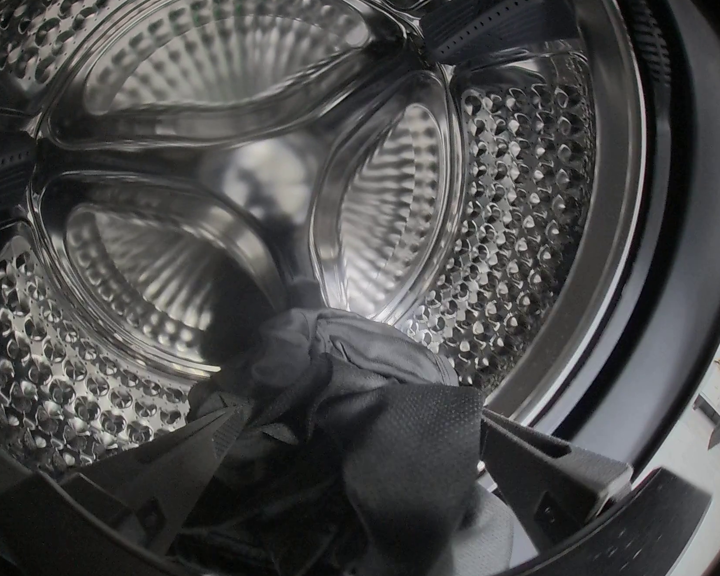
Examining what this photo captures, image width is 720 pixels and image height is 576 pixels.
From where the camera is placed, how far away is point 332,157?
198 millimetres

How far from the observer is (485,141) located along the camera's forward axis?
0.217 meters

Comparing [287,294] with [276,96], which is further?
[287,294]

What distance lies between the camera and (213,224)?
0.588ft

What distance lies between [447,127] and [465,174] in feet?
0.213

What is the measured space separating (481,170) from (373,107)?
14.5 cm

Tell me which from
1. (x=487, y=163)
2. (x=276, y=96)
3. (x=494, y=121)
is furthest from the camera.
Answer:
(x=487, y=163)

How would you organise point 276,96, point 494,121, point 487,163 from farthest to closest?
1. point 487,163
2. point 494,121
3. point 276,96

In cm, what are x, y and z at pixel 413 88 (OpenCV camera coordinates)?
(6.3, -22.2, 20.1)

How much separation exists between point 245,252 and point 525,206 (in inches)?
11.34

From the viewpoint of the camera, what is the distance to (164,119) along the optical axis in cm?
12.3

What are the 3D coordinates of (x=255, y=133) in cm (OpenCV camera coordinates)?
(-8.8, -13.3, 15.9)

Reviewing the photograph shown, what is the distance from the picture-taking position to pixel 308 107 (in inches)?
6.56

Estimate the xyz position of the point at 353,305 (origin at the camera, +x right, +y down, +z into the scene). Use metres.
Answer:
(-0.009, 0.021, 0.281)

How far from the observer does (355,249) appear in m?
0.254

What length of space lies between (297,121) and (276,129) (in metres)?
0.020

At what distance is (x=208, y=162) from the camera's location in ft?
0.513

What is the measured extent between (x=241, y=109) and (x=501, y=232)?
28.4 cm

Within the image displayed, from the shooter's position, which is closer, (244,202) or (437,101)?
(244,202)

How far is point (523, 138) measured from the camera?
177 mm

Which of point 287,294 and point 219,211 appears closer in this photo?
point 219,211

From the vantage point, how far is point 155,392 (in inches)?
6.81

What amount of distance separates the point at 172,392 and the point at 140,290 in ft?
0.388
